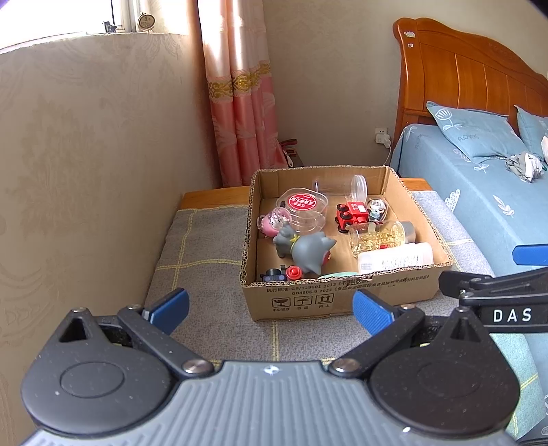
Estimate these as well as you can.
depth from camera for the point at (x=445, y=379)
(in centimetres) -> 4.5
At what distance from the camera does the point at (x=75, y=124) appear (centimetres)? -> 19.5
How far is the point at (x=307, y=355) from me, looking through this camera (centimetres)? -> 26.6
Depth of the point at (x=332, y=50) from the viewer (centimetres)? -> 106.8
